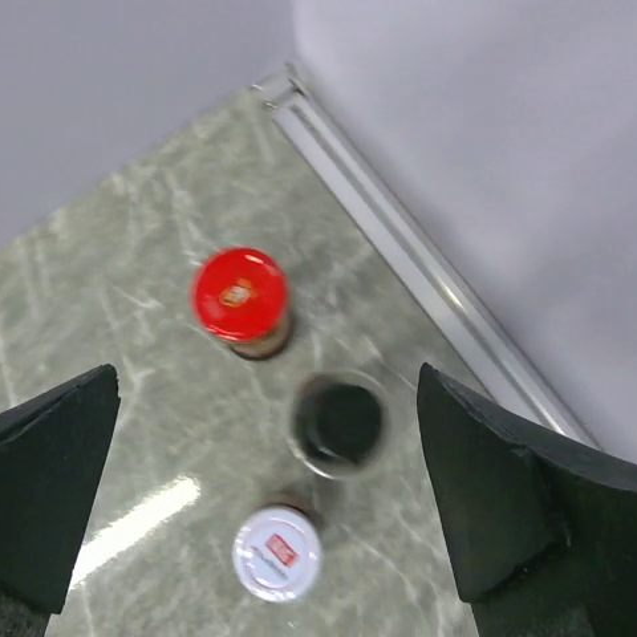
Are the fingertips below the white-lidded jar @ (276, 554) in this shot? no
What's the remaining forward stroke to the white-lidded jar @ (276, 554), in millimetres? 22
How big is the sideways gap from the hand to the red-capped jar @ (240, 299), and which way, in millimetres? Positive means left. 24
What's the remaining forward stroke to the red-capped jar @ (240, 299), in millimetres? 154
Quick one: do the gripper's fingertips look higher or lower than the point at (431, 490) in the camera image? higher
